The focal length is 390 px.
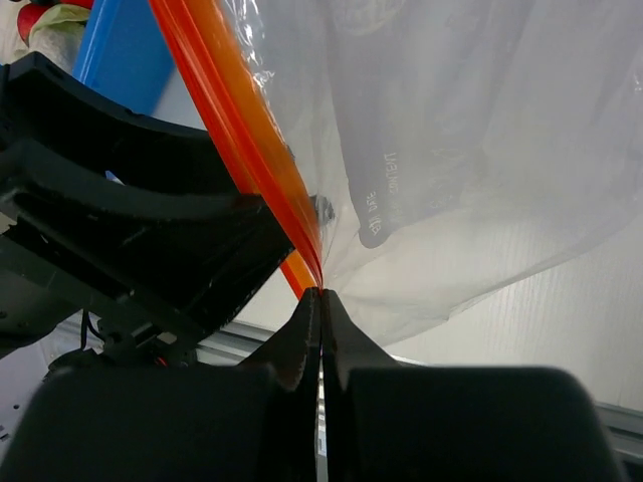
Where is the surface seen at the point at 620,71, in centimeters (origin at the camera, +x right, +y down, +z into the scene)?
(20.1, -11.8, 26.5)

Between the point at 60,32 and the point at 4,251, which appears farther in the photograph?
the point at 60,32

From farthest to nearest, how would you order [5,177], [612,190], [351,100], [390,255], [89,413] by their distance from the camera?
[390,255] → [351,100] → [612,190] → [5,177] → [89,413]

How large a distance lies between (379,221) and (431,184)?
2.31 inches

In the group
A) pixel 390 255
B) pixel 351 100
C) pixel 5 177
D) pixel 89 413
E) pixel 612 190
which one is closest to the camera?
pixel 89 413

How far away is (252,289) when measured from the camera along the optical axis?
6.88 inches

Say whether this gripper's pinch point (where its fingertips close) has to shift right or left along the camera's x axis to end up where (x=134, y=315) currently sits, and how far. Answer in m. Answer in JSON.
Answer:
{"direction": "left", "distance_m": 0.066}

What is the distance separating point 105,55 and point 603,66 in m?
0.375

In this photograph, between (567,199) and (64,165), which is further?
(567,199)

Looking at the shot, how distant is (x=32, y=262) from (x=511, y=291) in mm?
338

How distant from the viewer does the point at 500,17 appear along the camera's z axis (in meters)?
0.286

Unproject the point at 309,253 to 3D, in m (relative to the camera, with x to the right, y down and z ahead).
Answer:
(-0.006, 0.003, 0.157)

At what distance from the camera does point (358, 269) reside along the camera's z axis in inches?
15.70

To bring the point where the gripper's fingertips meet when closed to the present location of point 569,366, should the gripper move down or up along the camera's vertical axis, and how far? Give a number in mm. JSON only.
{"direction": "down", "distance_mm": 86}

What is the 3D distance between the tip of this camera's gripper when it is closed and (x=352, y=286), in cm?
26.1

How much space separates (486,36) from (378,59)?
0.085 m

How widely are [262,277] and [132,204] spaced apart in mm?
68

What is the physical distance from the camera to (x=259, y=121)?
141mm

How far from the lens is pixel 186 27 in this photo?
12.2 centimetres

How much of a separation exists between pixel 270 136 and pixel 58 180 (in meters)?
0.069

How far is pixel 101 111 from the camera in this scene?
16.6 centimetres

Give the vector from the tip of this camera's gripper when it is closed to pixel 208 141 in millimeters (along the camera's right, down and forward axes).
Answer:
(-56, -71, 45)

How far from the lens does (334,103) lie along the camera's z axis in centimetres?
34.0

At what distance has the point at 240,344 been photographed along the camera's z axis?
50.8 centimetres

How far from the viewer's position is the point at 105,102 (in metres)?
0.175

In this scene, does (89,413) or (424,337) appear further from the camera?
(424,337)

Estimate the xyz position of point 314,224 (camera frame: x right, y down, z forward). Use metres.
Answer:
(-0.004, -0.009, 0.164)
